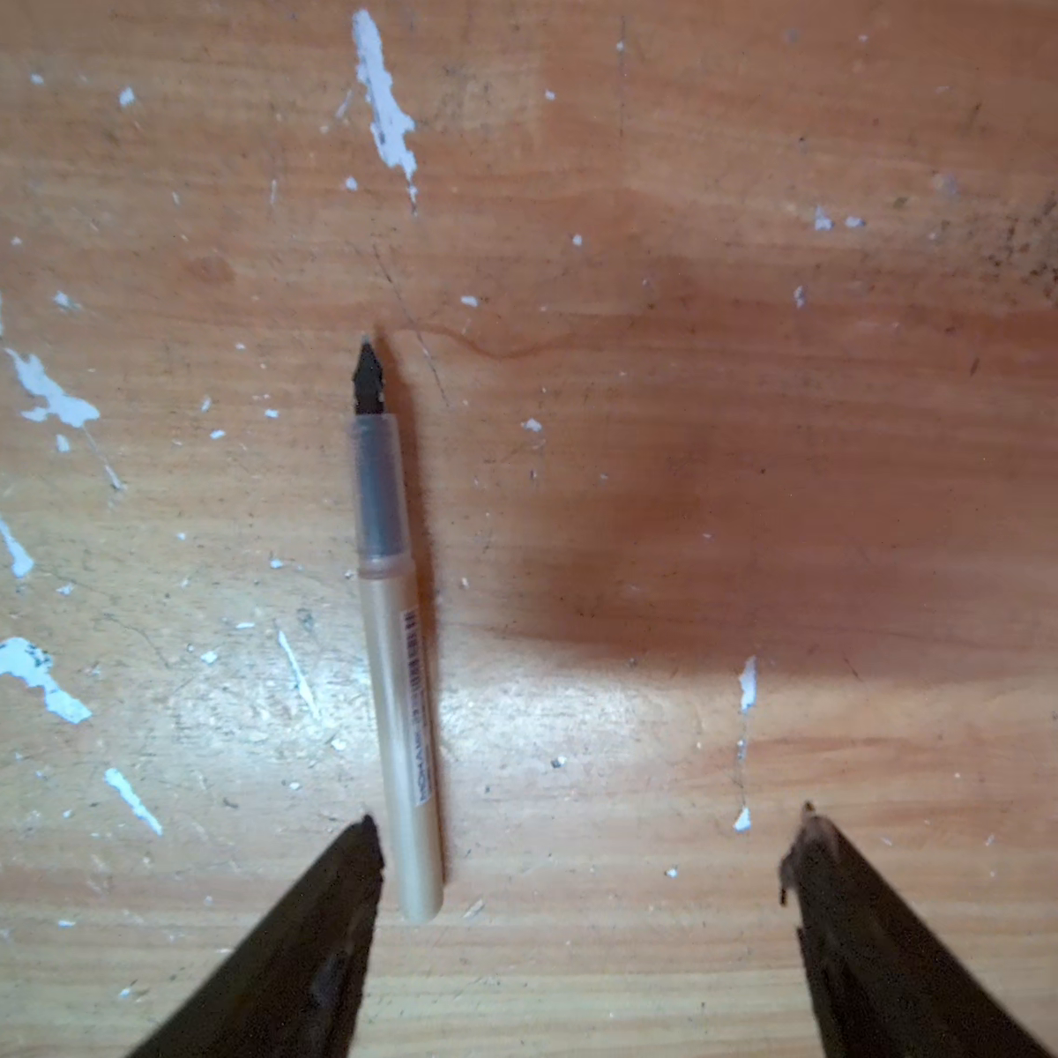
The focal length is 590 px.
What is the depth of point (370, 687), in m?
0.139
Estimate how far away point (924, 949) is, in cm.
6.6
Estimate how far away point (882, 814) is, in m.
0.147
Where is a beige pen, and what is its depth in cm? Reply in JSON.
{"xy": [376, 450], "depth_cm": 12.2}
